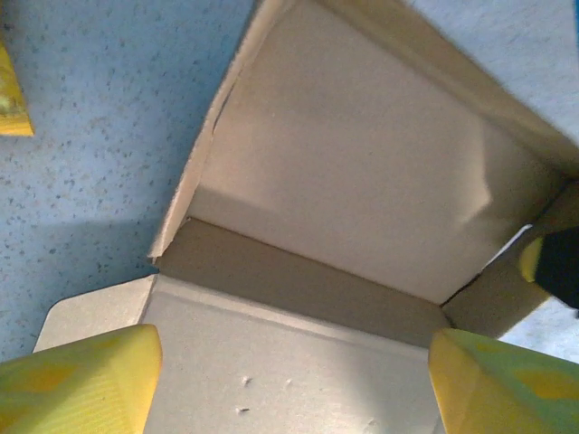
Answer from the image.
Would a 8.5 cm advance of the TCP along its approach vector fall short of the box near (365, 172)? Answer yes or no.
Yes

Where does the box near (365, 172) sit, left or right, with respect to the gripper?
I'm going with right.

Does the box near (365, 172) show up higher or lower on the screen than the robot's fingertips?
The box near (365, 172) is higher in the 2D image.

